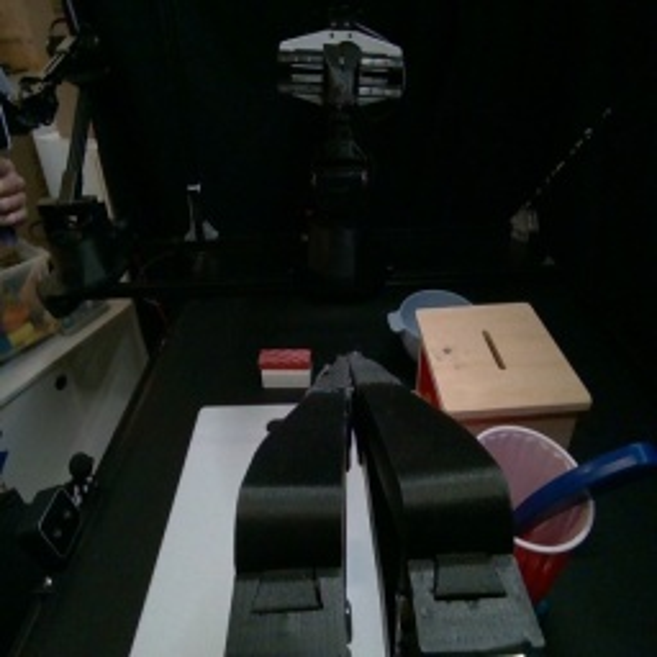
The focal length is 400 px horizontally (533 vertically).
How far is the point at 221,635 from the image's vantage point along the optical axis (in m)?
0.351

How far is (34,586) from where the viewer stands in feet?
1.254
